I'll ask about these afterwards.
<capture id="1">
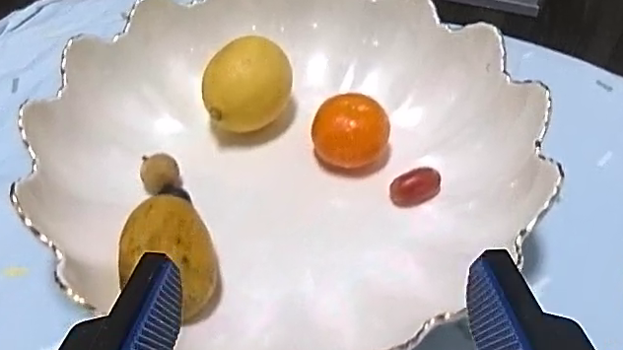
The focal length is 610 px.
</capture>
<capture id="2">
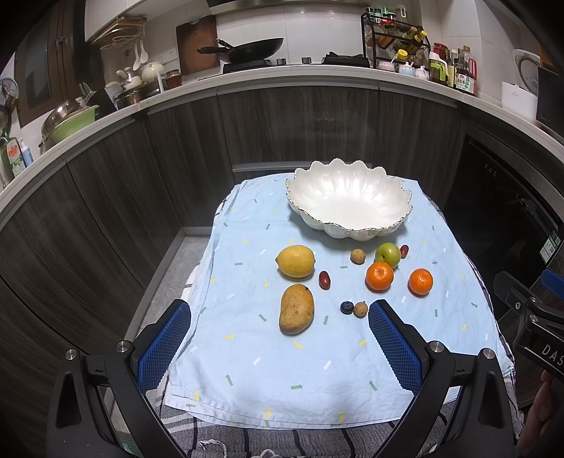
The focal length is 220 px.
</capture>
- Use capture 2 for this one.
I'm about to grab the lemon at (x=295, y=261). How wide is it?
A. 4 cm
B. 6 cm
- B
